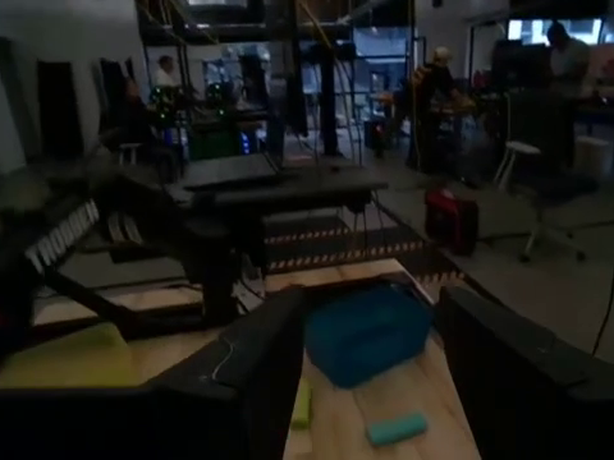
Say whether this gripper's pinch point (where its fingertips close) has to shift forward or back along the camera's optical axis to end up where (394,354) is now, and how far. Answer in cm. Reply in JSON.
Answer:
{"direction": "forward", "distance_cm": 50.7}

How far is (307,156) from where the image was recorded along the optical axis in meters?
1.419

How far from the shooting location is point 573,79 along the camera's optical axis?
4.069 metres

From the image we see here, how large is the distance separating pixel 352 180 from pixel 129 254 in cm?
59.5

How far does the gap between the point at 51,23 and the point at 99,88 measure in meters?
0.830

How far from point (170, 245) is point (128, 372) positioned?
223 mm

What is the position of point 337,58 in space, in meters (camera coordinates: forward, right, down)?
(1.297, 0.096, -0.538)

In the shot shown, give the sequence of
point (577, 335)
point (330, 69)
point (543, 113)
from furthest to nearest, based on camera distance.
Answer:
point (543, 113) > point (577, 335) > point (330, 69)

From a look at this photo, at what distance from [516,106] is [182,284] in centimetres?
265.4

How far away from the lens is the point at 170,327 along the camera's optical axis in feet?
2.465

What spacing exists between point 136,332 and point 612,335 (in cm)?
219.6

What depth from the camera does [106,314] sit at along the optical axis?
721 millimetres

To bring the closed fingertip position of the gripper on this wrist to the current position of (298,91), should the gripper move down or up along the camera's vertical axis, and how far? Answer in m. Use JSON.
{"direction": "up", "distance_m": 0.366}

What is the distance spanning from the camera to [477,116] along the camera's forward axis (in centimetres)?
469.0

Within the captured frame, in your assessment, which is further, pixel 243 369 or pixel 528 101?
pixel 528 101

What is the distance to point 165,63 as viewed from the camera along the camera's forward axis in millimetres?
4845

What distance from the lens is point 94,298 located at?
713 millimetres

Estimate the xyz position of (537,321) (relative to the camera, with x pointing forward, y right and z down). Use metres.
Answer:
(2.101, 1.218, 0.482)

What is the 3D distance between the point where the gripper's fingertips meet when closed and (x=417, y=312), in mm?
582

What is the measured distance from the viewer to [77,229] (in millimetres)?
375

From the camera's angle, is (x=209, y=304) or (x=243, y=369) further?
(x=209, y=304)

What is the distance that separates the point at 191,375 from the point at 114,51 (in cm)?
590.5

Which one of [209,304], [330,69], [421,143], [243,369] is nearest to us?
[243,369]

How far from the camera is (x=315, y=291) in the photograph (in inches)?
32.82

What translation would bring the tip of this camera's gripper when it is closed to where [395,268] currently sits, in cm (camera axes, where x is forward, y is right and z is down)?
(82.1, 18.4, 6.9)

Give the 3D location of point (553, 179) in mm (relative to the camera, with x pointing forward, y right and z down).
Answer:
(2588, 1602, -329)
